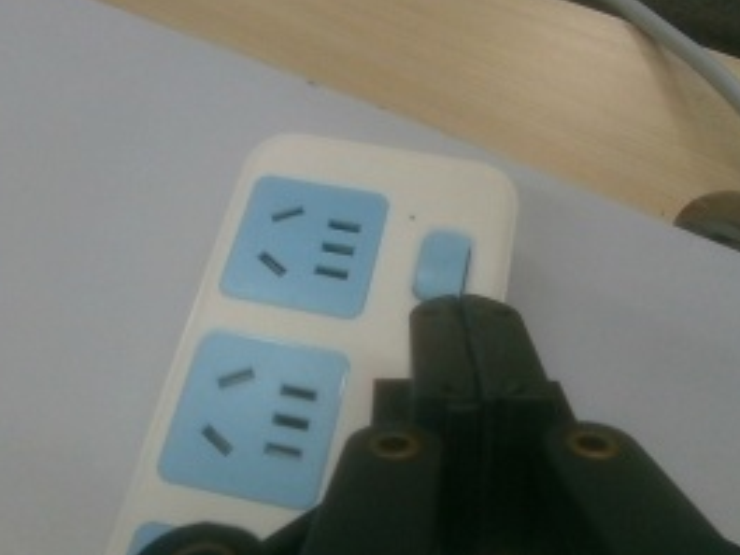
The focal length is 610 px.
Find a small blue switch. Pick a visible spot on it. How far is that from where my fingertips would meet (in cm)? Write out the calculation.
Where the fingertips would meet: pixel (453, 340), depth ≈ 11.2 cm
Small blue switch: pixel (441, 264), depth ≈ 14.4 cm
Forward = object depth - fingertip depth = 14.4 - 11.2 = 3.2 cm
Right of the fingertips ≈ 0.0 cm
Down from the fingertips ≈ -1.6 cm
Straight-line distance = √(forward² + right² + down²) = √(3.2² + 0.0² + (-1.6)²) = 3.6 cm
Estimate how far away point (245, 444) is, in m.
0.13
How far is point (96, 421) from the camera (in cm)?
16.0
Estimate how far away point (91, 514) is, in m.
0.15
